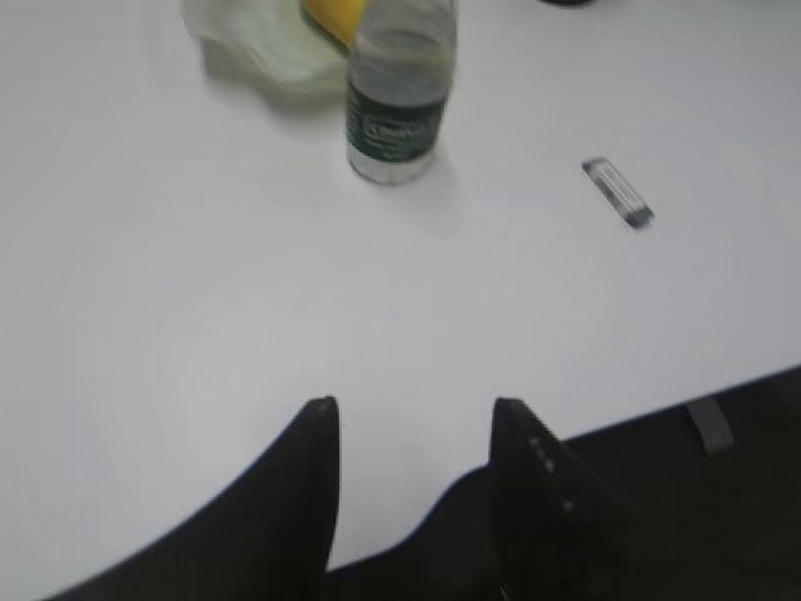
- what's the in-plane offset to the bottle @ 402,65 from the tool tip's line
Use centimeters. Answer in a sentence.
- That's 0.3 centimetres to the left and 6.0 centimetres up.
- How far in front of the tool tip does the bottle @ 402,65 sit along the gripper's axis, ignoring sideways offset? Use centimeters. Tell me briefly.
- The bottle @ 402,65: 25.0 centimetres.
